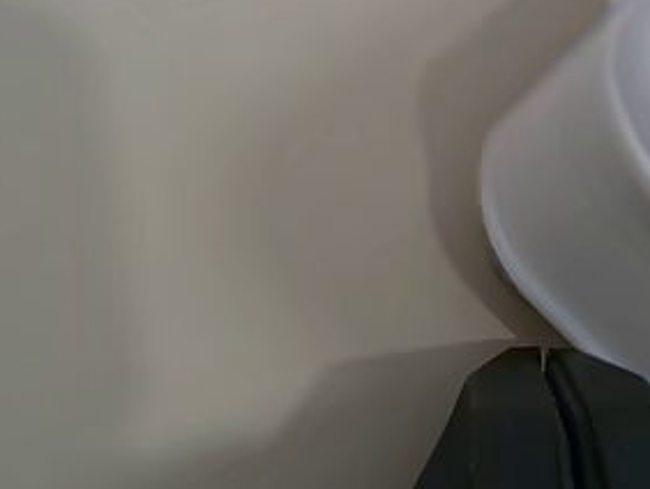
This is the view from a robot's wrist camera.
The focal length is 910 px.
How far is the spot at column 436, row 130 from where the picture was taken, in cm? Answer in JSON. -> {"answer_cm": 11.2}
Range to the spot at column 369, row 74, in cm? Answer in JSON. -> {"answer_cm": 11.1}
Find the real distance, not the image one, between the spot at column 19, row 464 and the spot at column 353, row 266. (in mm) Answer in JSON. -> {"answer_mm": 38}
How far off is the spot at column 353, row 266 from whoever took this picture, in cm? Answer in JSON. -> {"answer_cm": 9.9}
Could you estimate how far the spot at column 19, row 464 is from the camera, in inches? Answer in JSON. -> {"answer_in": 3.1}
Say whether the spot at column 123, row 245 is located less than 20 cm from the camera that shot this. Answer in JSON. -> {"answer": true}
